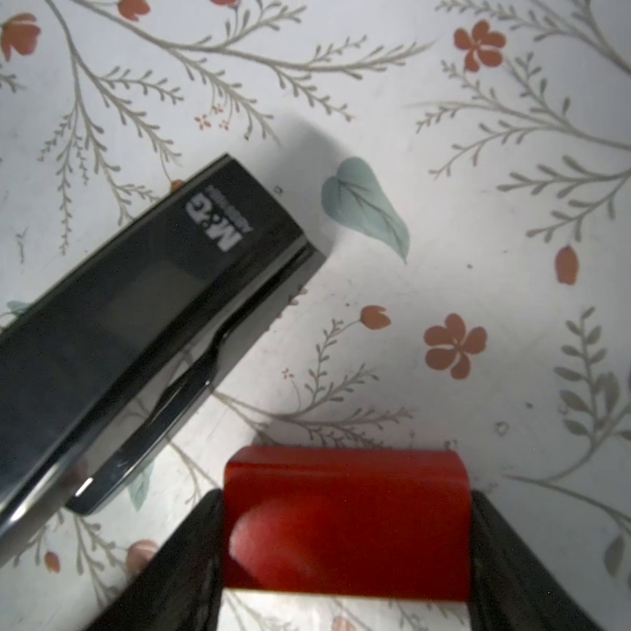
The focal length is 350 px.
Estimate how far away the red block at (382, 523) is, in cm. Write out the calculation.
Real size ≈ 5.9 cm
Edge pixels: (224, 520), (469, 526)
Apparent size = sqrt((469 - 224)^2 + (526 - 520)^2) = 245 px
Distance = focal length * real size / apparent size = 350 * 5.9 / 245 = 8.4 cm
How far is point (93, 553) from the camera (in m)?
0.109
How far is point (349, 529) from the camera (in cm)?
8.4
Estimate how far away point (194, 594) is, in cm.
7.6
